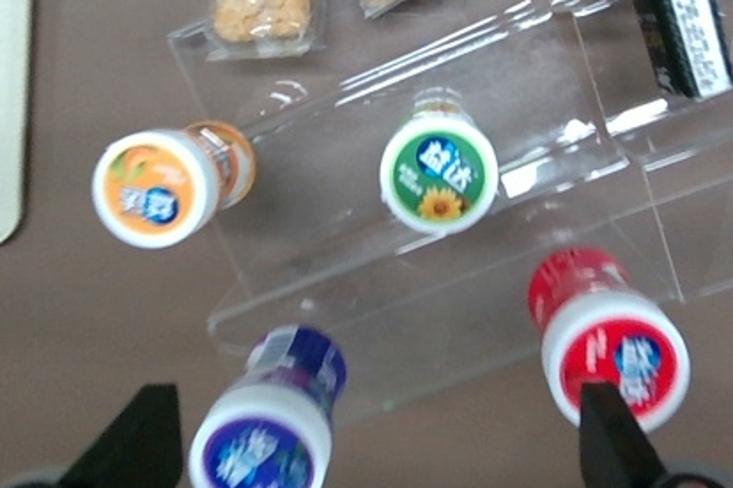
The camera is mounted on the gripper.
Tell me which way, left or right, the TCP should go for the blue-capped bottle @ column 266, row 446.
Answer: Horizontally, the blue-capped bottle @ column 266, row 446 is offset from the gripper to the left.
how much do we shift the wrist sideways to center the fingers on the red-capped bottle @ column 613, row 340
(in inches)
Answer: With respect to the gripper tips, the lateral displacement of the red-capped bottle @ column 613, row 340 is 3.1 inches right.
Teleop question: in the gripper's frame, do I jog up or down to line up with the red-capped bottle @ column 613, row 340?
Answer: In gripper coordinates, pointing straight at the red-capped bottle @ column 613, row 340 requires the gripper to move down.
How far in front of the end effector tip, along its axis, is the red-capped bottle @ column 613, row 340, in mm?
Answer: In the pointing direction, the distance still to close between the jaws and the red-capped bottle @ column 613, row 340 is 103 millimeters.
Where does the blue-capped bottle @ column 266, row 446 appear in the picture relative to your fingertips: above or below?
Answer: In the picture, the blue-capped bottle @ column 266, row 446 is below the fingertips.
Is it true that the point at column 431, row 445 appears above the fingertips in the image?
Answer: No.
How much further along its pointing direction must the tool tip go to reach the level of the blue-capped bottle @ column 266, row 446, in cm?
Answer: The fingertips would come level with the blue-capped bottle @ column 266, row 446 after a forward move of 10.3 centimeters.
